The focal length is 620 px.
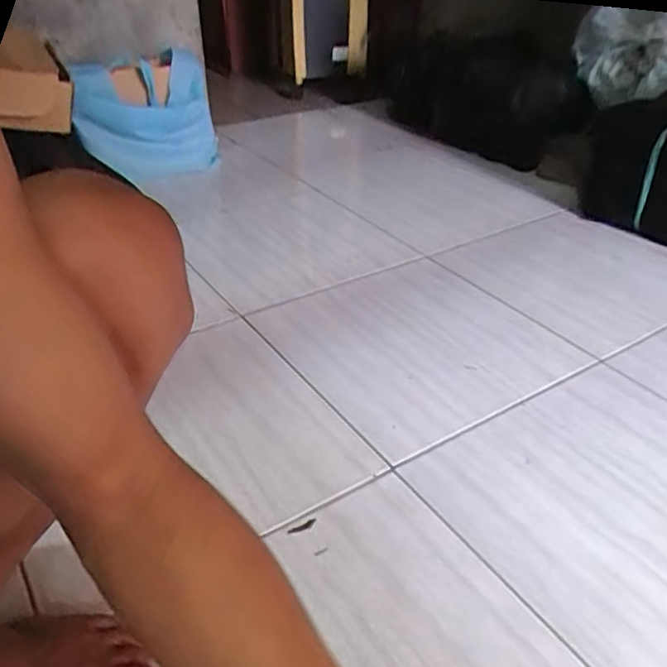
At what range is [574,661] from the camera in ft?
1.840

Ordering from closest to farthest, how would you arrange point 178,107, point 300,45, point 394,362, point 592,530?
point 592,530, point 394,362, point 178,107, point 300,45

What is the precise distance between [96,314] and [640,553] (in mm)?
607

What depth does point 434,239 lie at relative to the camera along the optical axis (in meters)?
1.277

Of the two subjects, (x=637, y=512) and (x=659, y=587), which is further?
(x=637, y=512)

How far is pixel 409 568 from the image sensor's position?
644mm

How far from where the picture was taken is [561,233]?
1214 mm

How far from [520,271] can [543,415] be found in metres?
0.378

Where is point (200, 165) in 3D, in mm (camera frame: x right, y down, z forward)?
(-287, -363, 1337)

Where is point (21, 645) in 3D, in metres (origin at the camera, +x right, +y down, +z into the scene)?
(-0.259, 0.259, 0.514)

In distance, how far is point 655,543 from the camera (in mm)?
657

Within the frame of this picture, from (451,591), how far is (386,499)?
12.7 centimetres

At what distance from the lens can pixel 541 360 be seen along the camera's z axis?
91.8 cm

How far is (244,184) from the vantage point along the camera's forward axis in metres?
1.370

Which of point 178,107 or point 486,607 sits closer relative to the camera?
point 486,607

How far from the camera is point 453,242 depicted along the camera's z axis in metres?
1.248

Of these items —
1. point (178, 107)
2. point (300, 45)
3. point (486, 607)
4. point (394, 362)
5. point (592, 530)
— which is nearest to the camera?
point (486, 607)

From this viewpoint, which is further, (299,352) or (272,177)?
(272,177)

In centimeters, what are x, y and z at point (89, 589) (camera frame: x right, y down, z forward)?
(-25.1, 26.4, 63.9)

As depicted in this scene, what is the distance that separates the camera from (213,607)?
12.20 inches

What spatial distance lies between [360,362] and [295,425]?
0.512 ft

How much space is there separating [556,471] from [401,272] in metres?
0.486

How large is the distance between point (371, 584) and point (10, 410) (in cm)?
45.6
